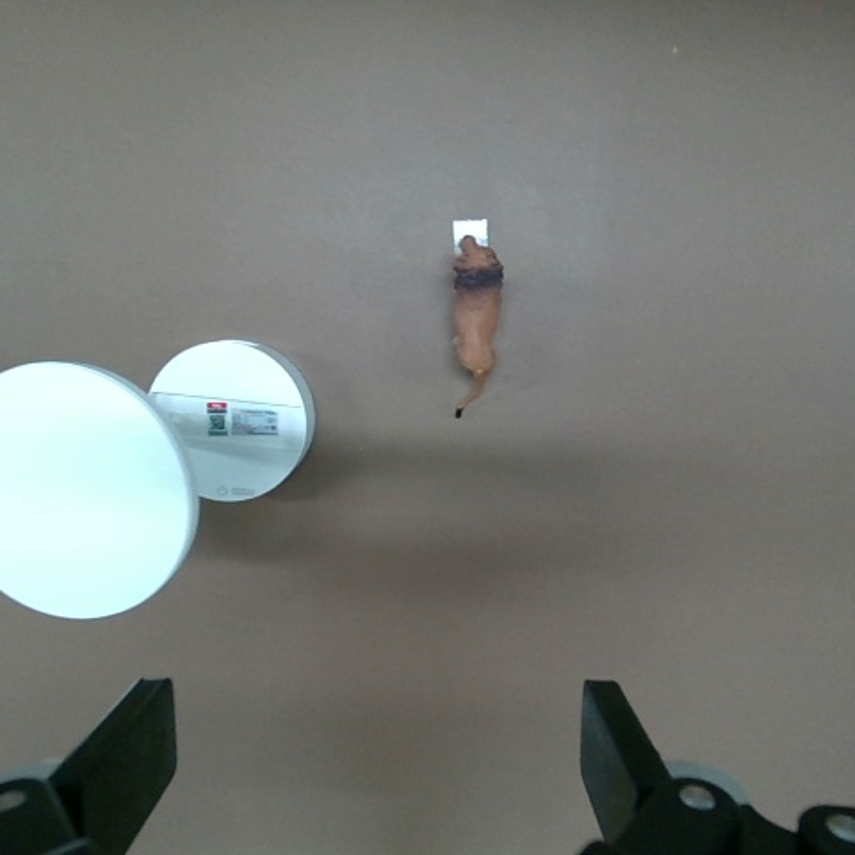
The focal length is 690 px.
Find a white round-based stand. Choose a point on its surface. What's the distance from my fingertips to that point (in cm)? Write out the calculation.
Where the fingertips would meet: pixel (380, 696), depth ≈ 16.4 cm
White round-based stand: pixel (234, 399), depth ≈ 50.1 cm
Ahead = object depth - fingertip depth = 50.1 - 16.4 = 33.7 cm
Right of the fingertips ≈ -12.7 cm
Down from the fingertips ≈ -8.8 cm
Straight-line distance = sqrt(ahead^2 + right^2 + down^2) = sqrt(33.7^2 + (-12.7)^2 + (-8.8)^2) = 37.1 cm
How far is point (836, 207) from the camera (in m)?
0.504
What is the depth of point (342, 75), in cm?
49.1
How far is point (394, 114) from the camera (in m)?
0.495
